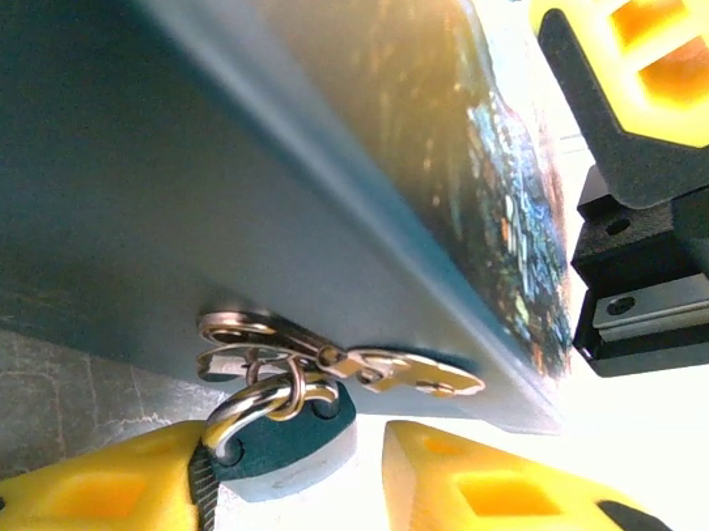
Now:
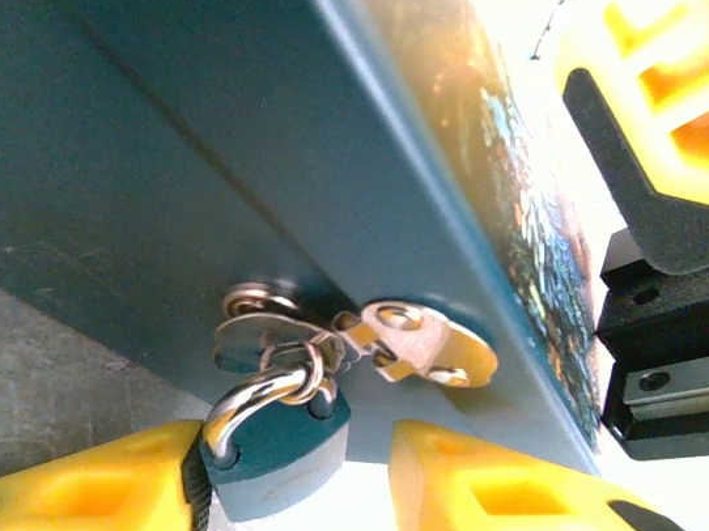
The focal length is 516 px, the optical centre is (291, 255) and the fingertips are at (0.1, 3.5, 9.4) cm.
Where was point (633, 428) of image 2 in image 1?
[601, 348]
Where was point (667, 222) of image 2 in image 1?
[633, 160]
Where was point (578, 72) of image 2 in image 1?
[553, 13]
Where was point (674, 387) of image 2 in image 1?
[639, 310]
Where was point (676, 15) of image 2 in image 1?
out of view
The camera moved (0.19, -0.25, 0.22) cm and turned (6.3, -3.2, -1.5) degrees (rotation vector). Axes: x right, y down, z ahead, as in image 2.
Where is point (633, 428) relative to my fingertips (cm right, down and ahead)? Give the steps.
Match in image 1: (601, 348)
Lens distortion: too large to triangulate
Estimated depth ≈ 10.6 cm
Right of the camera = (x - centre x) · depth / focal length = (633 - 291) · 10.6 / 516 = 7.0 cm
Down from the camera = (y - centre y) · depth / focal length = (428 - 255) · 10.6 / 516 = 3.6 cm
Offset = (right, down, depth) - fingertips = (7.0, 3.6, 10.6) - (0.1, 3.5, 9.4) = (6.9, 0.1, 1.2) cm
Would the fingertips close on that exact spot? no
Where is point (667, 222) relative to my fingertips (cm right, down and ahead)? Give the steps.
Match in image 1: (633, 160)
Lens distortion: too large to triangulate
Estimated depth ≈ 8.4 cm
Right of the camera = (x - centre x) · depth / focal length = (667 - 291) · 8.4 / 516 = 6.1 cm
Down from the camera = (y - centre y) · depth / focal length = (222 - 255) · 8.4 / 516 = -0.5 cm
Offset = (right, down, depth) - fingertips = (6.1, -0.5, 8.4) - (0.1, 3.5, 9.4) = (6.0, -4.0, -1.0) cm
Would the fingertips close on that exact spot? no
